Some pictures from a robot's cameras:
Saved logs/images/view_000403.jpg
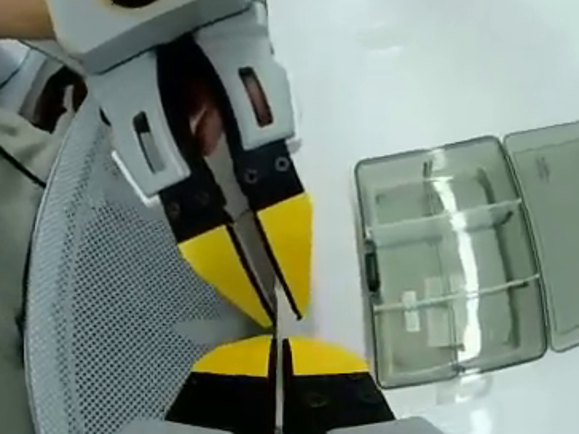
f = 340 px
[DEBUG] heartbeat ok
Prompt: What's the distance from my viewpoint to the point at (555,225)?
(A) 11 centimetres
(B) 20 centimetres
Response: B

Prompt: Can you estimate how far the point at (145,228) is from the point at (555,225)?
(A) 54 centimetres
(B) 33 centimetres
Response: B

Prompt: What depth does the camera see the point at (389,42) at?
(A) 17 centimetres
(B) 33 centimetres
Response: B

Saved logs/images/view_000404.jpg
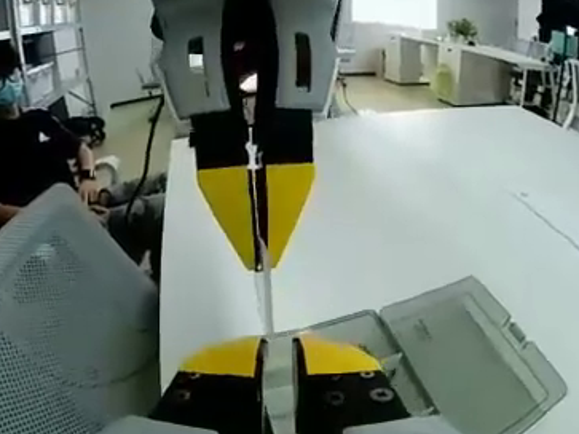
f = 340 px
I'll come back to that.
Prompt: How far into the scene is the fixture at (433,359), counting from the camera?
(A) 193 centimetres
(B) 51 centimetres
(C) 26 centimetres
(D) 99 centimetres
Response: C

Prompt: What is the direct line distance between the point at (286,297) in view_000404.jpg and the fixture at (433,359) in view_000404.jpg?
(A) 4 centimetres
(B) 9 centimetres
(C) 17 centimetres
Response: C

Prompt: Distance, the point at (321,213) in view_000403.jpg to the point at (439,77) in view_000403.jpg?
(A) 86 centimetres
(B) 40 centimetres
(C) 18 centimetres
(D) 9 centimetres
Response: C

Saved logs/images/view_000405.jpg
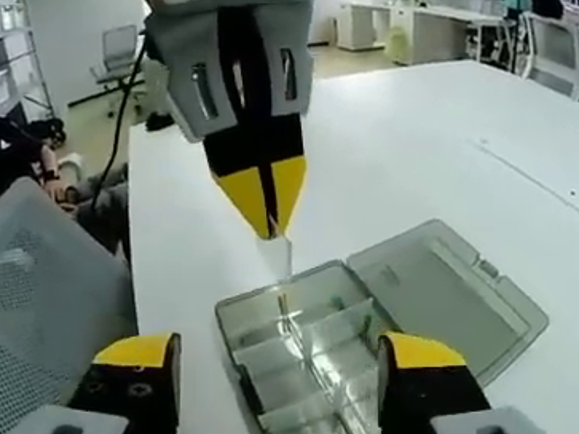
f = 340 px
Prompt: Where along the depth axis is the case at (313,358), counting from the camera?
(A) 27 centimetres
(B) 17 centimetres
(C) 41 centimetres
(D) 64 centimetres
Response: A

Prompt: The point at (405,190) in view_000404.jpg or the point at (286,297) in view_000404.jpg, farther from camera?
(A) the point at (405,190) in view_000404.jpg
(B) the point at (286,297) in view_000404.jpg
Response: A

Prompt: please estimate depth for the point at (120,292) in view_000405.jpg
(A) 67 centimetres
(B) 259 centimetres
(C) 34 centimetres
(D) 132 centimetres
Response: C

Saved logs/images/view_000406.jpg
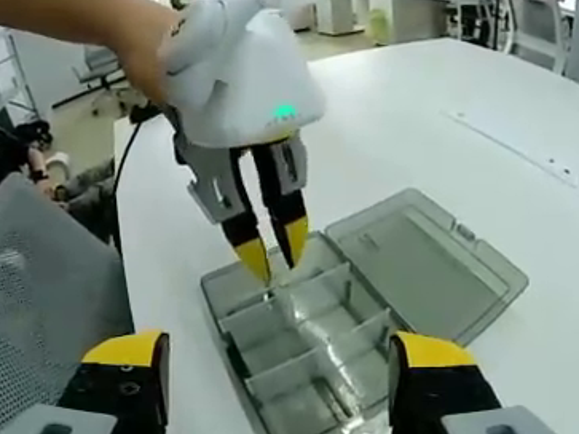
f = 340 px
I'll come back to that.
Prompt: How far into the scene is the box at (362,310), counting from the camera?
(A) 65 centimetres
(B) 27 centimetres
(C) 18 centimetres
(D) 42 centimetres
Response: B

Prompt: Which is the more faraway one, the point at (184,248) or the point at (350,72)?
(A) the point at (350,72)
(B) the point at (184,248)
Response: A

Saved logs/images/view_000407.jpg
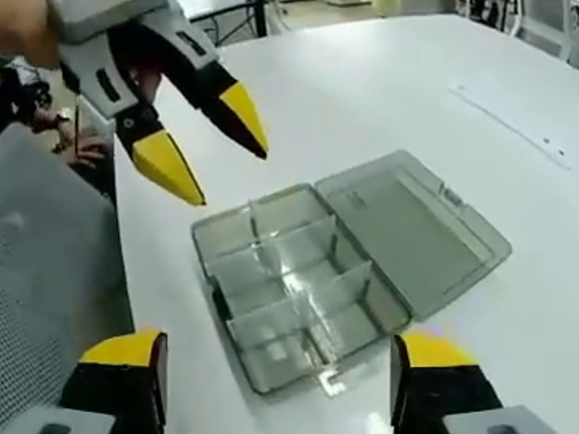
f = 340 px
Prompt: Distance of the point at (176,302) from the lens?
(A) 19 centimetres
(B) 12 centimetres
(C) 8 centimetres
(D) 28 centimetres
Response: D

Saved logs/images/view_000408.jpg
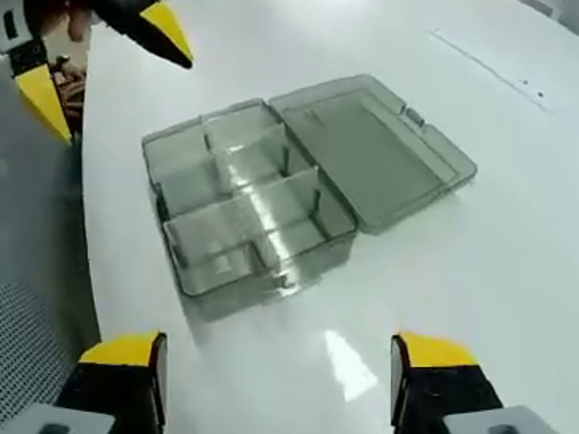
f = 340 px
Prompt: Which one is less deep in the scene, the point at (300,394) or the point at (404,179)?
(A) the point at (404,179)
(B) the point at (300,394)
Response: B

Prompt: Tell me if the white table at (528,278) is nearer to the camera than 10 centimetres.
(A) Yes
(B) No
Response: B

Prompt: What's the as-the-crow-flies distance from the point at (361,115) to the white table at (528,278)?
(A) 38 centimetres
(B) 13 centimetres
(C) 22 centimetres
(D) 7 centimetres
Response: C

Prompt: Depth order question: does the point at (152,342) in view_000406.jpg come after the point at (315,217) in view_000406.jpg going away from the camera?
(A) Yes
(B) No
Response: B

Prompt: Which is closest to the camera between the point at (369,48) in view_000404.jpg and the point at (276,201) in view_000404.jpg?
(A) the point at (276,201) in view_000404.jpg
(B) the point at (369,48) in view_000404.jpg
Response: A

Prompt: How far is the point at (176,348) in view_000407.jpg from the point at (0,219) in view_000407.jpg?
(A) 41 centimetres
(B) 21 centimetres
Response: B

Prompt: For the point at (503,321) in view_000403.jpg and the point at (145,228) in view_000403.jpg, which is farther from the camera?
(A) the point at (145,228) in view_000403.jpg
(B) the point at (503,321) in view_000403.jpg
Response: A

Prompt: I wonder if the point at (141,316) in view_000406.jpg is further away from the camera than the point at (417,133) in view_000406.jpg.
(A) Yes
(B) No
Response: B

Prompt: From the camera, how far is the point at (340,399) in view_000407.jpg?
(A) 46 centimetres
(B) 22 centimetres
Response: B

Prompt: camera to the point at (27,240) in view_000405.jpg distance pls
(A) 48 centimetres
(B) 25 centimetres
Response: B

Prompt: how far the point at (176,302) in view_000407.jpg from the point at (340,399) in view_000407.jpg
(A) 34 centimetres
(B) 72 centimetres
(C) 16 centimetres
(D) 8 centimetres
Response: C

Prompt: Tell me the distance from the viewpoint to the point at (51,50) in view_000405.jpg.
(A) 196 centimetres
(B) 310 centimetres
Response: B

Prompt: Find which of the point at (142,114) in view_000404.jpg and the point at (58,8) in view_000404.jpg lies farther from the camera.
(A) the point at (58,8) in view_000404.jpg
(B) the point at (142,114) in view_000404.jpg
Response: B

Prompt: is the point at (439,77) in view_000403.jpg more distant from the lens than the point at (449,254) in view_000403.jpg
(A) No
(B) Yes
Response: B

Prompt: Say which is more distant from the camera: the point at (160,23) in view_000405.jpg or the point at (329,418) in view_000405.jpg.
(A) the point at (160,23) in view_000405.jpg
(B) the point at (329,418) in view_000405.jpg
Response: B

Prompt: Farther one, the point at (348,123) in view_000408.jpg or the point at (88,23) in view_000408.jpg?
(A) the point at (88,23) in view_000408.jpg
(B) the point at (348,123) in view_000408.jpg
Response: B

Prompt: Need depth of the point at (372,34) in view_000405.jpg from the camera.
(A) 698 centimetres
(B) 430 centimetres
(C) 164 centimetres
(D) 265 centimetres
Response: B

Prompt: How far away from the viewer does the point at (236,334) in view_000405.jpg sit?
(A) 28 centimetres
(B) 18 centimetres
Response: A

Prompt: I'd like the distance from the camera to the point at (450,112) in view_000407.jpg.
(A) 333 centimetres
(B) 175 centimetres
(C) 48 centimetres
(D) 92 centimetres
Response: C

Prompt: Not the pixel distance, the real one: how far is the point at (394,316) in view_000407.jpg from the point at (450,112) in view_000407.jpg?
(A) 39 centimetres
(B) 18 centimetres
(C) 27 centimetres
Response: A

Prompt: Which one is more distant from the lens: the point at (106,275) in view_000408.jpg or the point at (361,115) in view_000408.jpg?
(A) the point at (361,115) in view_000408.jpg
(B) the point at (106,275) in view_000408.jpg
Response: A

